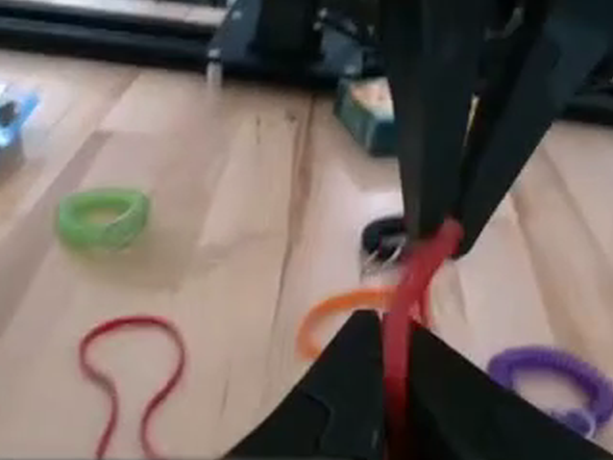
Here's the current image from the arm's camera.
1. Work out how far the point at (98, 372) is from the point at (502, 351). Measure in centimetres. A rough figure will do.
~17 centimetres
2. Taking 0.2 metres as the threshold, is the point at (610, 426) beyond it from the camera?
yes
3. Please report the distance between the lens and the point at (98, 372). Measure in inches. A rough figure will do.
~10 inches
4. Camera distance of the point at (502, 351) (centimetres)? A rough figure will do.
~27 centimetres
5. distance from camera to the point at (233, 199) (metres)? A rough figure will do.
~0.37 metres
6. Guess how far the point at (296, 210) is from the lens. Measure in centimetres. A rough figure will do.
~36 centimetres
